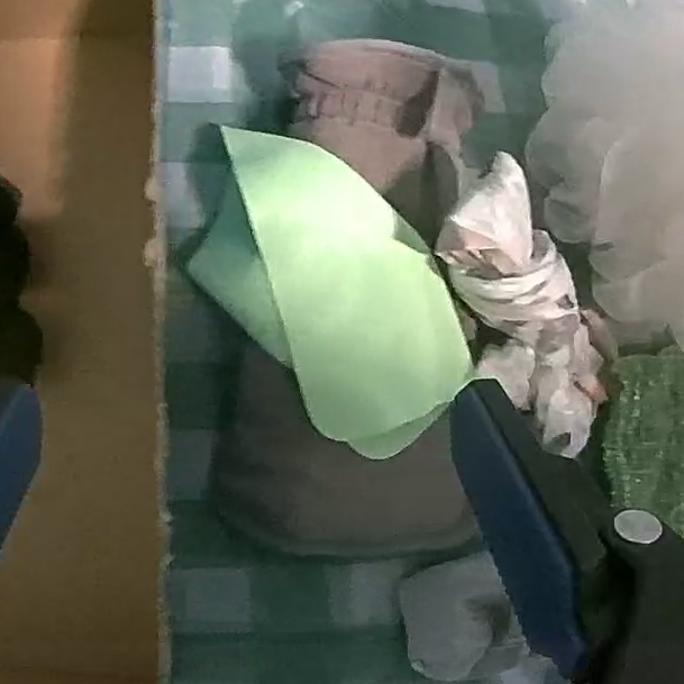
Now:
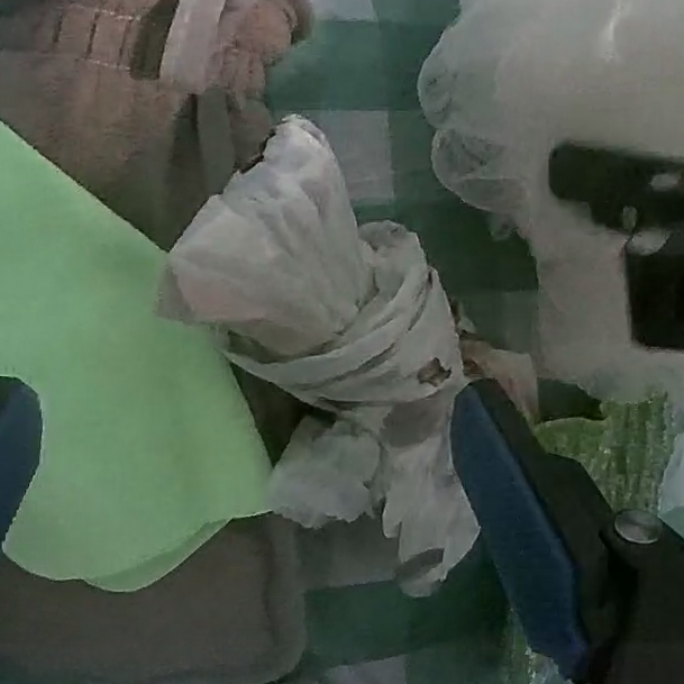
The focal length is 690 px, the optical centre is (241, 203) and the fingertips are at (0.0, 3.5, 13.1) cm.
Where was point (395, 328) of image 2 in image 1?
[547, 272]
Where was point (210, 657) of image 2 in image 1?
[427, 515]
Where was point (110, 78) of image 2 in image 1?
[387, 136]
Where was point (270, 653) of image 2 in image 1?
[465, 514]
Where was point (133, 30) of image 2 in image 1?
[399, 109]
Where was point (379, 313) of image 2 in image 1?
[540, 262]
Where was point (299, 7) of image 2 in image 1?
[478, 101]
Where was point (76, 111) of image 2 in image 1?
[372, 153]
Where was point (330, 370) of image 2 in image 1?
[517, 289]
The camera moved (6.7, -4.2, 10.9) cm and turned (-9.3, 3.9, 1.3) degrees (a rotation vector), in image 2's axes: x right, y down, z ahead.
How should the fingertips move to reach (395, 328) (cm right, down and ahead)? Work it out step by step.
In image 1: (547, 272)
Lens distortion: large, but it has little effect on this depth
Without the rotation = (547, 272) rotated by (9.3, -3.9, -1.3) degrees = (492, 153)
Disparity in y = 153 − 328 = -175 px
Pixels from centre = 153 − 203 = -50 px
Depth = (focal length × move down − pixels from centre × move ahead) ÷ disparity = (690 × (-4.2) − (-50) × 10.9) ÷ (-175) = (-2898 − (-545)) ÷ (-175) = -2353 ÷ (-175) = 13.4 cm
Right of the camera = (x − centre x) × depth ÷ focal length = (395 − 241) × 13.4 ÷ 690 = 3.0 cm
Down from the camera = (y − centre y) × depth ÷ focal length = (328 − 203) × 13.4 ÷ 690 = 2.4 cm
From the fingertips = (right, down, depth) − fingertips = (3.0, 2.4, 13.4) − (0.0, 3.5, 13.1) = (3.0, -1.1, 0.3) cm
Would closing now pinch that exact spot? maybe
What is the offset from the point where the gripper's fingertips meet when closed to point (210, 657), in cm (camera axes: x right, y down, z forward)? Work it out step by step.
In image 1: (427, 515)
Lens distortion: too large to triangulate
Estimated depth ≈ 15.6 cm
Right of the camera ≈ -0.8 cm
Down from the camera ≈ 12.2 cm
From the fingertips = (right, down, depth) − fingertips = (-0.8, 12.2, 15.6) − (0.0, 3.5, 13.1) = (-0.8, 8.7, 2.5) cm
Would closing now pinch that exact spot? no
